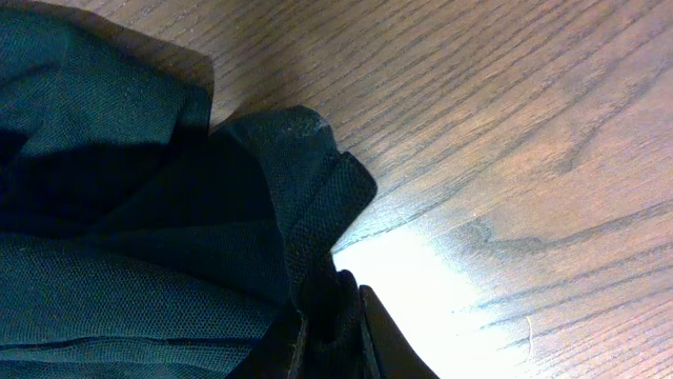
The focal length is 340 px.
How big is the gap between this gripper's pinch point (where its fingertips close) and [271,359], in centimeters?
3.9

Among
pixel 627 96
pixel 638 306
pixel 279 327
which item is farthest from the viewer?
pixel 638 306

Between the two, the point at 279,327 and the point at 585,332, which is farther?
the point at 585,332

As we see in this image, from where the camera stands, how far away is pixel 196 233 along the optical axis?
0.491 feet

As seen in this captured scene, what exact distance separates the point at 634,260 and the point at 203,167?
0.717ft

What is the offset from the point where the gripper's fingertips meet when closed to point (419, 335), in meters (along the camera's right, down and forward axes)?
(0.046, 0.044, 0.087)

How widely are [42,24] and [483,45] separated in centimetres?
17.3

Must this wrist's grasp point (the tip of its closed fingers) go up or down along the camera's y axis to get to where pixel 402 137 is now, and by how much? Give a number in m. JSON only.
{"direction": "up", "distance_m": 0.057}

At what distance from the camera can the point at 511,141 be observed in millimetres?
153

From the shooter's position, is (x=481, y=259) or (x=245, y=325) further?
(x=481, y=259)

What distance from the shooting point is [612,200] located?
0.164 metres

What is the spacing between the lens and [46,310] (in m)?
0.128

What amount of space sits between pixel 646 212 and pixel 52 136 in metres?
0.275

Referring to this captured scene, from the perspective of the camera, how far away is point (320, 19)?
134mm

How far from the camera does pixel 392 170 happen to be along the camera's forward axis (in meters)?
0.154

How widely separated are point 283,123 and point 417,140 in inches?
2.32

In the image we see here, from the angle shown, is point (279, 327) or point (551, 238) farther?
point (551, 238)

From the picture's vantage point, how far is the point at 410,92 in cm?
14.4

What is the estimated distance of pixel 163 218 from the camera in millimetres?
152

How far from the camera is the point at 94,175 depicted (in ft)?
0.484

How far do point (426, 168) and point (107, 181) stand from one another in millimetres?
142

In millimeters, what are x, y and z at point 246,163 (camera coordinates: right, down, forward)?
(-37, -10, 146)

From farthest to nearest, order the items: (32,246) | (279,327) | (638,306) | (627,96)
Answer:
(638,306) > (627,96) > (32,246) > (279,327)

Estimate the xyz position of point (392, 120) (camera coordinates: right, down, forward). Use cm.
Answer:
(2.6, -2.9, 14.7)

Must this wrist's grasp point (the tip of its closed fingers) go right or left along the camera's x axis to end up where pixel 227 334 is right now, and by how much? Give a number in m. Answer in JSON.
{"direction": "left", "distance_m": 0.041}

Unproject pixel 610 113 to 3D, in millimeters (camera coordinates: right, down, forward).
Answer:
(124, -33, 151)

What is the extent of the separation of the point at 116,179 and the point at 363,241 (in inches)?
4.52
